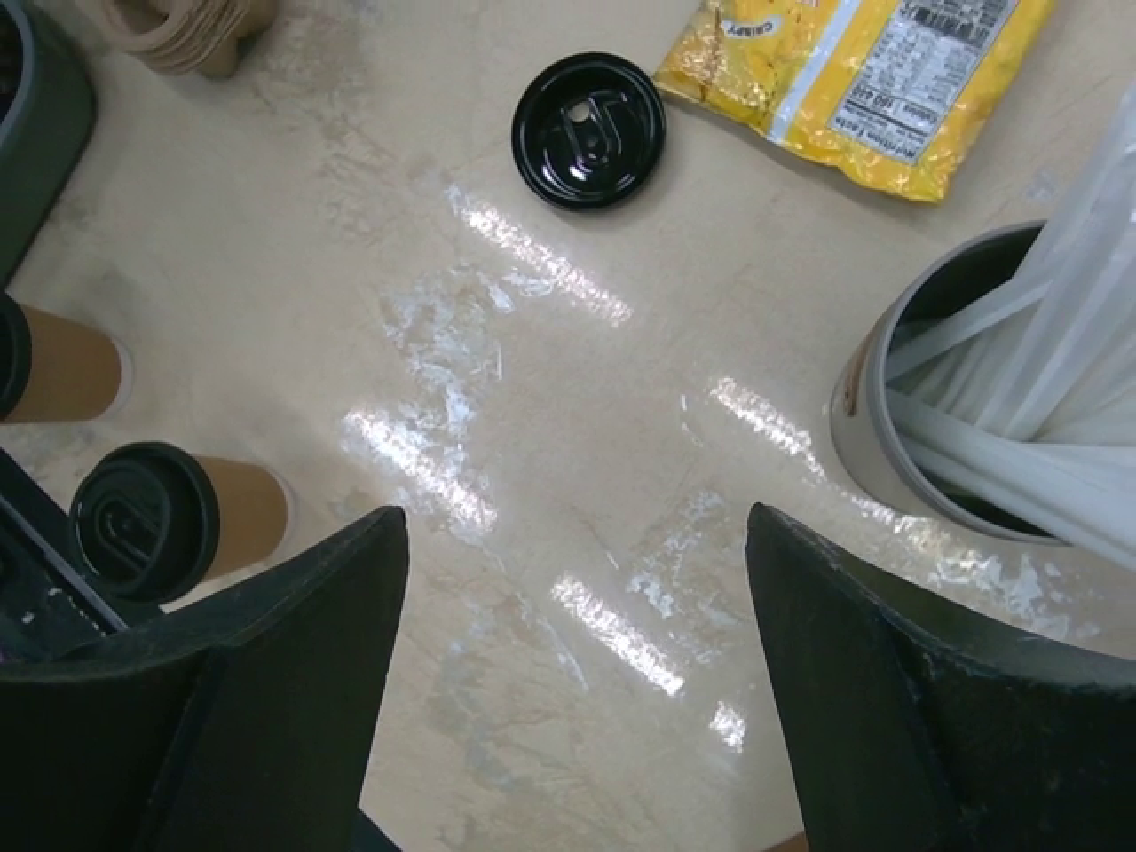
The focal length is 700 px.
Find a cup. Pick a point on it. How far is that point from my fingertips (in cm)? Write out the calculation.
Where the fingertips would meet: pixel (575, 521), depth ≈ 14.9 cm
Cup: pixel (167, 519), depth ≈ 35.2 cm
Forward = object depth - fingertip depth = 35.2 - 14.9 = 20.3 cm
Right of the fingertips ≈ -20.9 cm
Down from the fingertips ≈ 2.4 cm
Total distance = √(forward² + right² + down²) = √(20.3² + (-20.9)² + 2.4²) = 29.2 cm
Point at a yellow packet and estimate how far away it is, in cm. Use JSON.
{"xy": [881, 89], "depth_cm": 35.6}
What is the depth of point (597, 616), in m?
0.406
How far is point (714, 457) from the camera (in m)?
0.394
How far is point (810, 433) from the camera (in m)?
0.382
